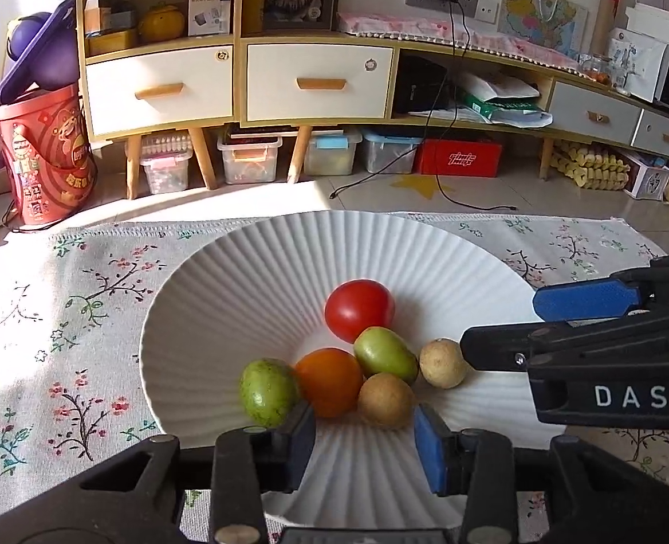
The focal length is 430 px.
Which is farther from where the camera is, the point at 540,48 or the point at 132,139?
the point at 540,48

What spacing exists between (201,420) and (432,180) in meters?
1.20

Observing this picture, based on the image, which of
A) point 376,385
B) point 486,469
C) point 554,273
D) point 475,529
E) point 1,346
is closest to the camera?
point 475,529

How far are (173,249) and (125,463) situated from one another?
24.6 centimetres

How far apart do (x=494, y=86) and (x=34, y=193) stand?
1353 mm

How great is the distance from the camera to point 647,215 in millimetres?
1339

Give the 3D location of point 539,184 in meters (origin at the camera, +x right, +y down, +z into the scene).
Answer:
(0.710, -0.320, 1.353)

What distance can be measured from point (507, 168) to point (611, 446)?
137.0 cm

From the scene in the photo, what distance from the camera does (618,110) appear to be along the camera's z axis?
1.21 metres

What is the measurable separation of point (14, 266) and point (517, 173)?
4.864 ft

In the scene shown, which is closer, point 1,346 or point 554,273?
point 1,346

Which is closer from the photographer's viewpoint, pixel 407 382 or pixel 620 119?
pixel 407 382

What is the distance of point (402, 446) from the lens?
0.572 ft

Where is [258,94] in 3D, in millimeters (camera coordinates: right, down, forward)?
(-190, -438, 980)

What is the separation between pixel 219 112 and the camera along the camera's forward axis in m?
0.98

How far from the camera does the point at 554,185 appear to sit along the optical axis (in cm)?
136.2

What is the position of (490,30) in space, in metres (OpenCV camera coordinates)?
(0.493, -0.817, 1.185)

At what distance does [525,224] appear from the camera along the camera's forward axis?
15.78 inches

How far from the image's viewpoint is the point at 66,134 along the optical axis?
0.92 meters

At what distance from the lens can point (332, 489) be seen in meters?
0.14

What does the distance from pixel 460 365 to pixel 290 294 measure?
0.11 metres

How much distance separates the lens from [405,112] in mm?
1127

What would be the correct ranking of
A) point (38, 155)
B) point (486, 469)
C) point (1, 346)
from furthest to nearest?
point (38, 155) → point (1, 346) → point (486, 469)
